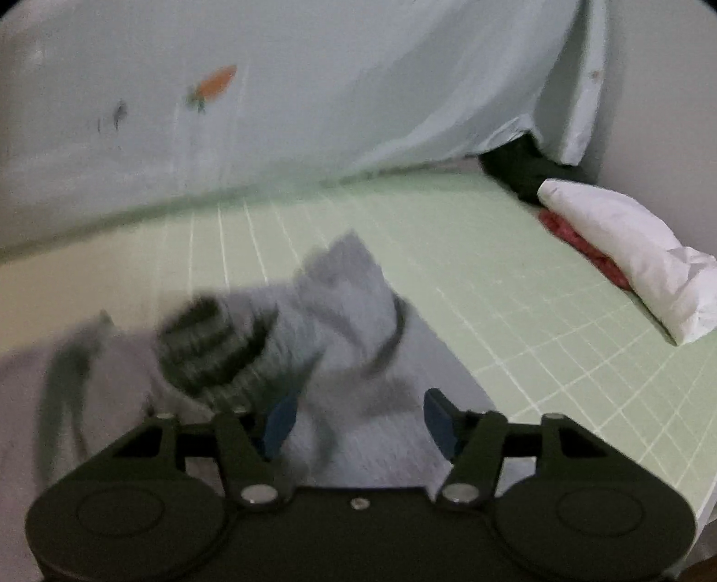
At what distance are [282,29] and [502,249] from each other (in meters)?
0.371

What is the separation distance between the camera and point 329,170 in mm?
474

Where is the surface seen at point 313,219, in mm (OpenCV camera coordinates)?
(-56, -90, 420)

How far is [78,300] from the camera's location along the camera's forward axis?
0.265 metres

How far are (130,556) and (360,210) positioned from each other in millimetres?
443

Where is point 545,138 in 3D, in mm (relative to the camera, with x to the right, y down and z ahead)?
(373, -312, 568)

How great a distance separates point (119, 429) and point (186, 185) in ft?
1.054

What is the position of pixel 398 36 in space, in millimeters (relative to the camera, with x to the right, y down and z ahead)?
(49, -327, 348)

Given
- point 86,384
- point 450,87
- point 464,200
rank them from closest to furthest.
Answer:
1. point 86,384
2. point 450,87
3. point 464,200

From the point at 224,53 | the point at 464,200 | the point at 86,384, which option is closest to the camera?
the point at 86,384

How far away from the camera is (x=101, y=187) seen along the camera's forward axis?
13.30 inches

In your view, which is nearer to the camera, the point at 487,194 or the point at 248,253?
the point at 248,253

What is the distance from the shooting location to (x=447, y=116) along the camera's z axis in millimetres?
479

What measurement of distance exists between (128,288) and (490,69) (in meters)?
0.578

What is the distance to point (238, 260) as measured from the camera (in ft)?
1.116

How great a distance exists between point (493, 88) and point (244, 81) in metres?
0.388

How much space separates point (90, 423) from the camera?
0.165 m

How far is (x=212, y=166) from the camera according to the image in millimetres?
385

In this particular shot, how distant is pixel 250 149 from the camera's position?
0.391 metres

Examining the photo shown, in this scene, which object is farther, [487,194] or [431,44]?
[487,194]

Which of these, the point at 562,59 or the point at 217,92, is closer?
the point at 217,92

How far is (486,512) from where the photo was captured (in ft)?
0.156

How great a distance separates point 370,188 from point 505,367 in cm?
36.0
